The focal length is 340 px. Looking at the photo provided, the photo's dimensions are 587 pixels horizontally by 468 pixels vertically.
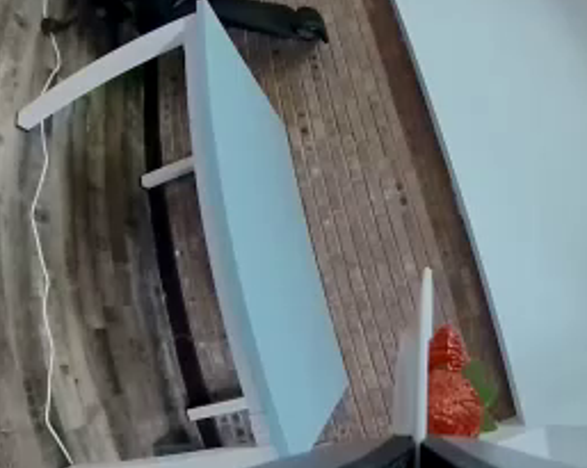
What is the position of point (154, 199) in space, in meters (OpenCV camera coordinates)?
(-0.690, -0.172, 1.778)

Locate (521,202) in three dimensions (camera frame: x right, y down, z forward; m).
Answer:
(0.904, -0.153, 1.185)

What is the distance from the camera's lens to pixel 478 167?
1261 mm

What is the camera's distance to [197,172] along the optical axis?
827 mm

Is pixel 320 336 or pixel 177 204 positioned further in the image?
pixel 177 204

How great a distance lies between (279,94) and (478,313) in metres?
1.393

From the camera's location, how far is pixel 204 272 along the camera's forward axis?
1.646m

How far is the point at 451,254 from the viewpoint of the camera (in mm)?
1348

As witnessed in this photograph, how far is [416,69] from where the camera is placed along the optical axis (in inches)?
57.55

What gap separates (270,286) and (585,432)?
1207mm

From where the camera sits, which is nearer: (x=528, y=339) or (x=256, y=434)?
(x=256, y=434)

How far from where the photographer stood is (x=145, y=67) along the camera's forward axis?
1973 mm

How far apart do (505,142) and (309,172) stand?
87.5 centimetres

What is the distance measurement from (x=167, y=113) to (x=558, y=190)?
1.950 m

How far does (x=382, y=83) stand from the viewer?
1.590 metres

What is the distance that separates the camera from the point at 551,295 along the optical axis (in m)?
1.086

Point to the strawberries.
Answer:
[451,377]

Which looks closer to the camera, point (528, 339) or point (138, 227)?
point (528, 339)
